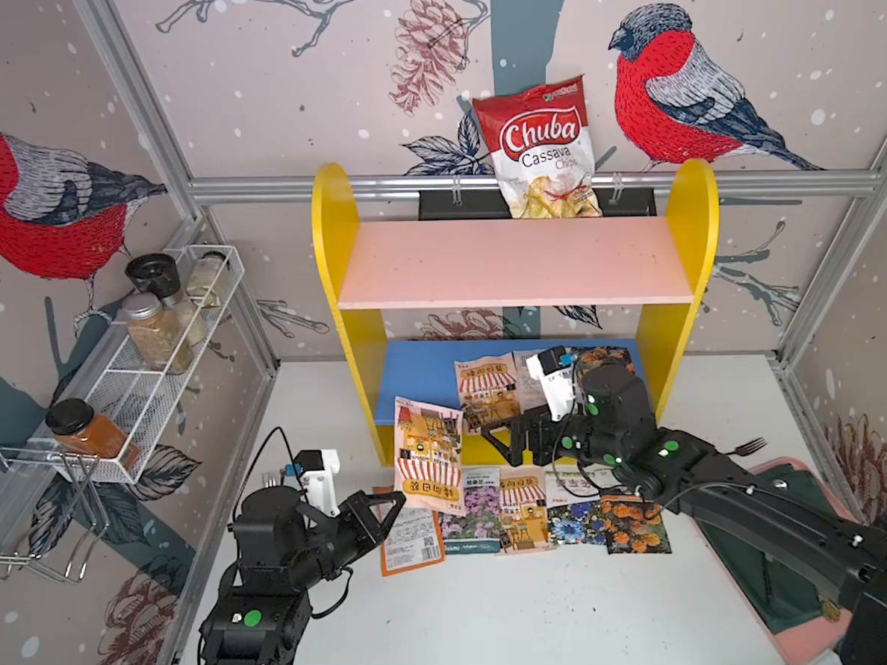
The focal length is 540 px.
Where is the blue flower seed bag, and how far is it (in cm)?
(562, 530), 95.5 cm
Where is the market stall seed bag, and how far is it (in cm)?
(523, 509), 98.6 cm
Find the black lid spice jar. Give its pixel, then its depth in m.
(158, 274), 0.742 m
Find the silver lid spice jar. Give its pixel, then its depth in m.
(152, 328), 0.722 m
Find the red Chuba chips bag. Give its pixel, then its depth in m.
(544, 160), 0.845 m
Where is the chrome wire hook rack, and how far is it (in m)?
(46, 513), 0.693 m
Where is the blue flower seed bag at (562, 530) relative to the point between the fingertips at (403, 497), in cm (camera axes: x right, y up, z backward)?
24.0, -9.7, -22.3
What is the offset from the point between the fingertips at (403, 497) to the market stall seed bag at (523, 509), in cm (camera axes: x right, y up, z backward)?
17.3, -6.6, -25.4
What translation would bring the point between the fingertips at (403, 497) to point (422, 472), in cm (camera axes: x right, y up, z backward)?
2.0, 3.0, -3.4
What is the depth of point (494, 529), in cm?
95.5
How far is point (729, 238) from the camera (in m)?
1.094
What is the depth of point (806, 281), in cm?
114.8
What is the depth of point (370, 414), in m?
0.932
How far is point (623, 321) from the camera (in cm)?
122.7
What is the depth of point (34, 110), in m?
0.673
